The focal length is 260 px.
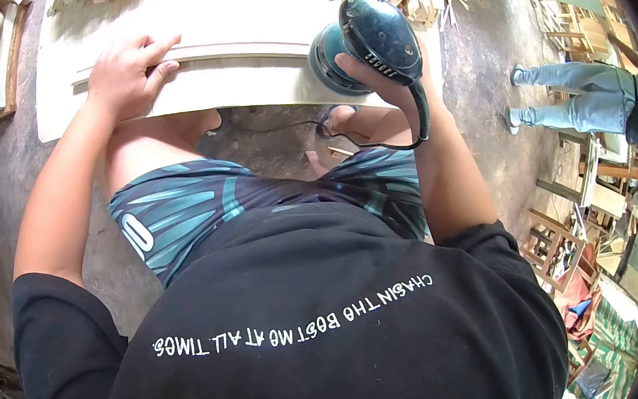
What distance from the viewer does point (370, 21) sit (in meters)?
0.204

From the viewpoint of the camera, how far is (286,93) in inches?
14.09

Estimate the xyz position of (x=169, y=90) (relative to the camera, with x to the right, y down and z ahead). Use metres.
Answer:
(-0.209, -0.160, 0.300)

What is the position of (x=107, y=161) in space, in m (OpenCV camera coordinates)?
(-0.321, -0.063, 0.293)

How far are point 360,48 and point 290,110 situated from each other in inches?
26.90

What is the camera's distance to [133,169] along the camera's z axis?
312 millimetres

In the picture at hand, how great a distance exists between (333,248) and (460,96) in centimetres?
126.7

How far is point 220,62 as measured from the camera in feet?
1.024

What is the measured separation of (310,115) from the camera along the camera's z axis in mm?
917

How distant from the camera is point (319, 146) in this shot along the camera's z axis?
957 mm

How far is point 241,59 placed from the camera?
1.051ft

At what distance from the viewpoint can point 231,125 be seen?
849 millimetres

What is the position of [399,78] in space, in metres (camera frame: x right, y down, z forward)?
(0.086, -0.123, 0.234)

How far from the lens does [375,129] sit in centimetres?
56.7
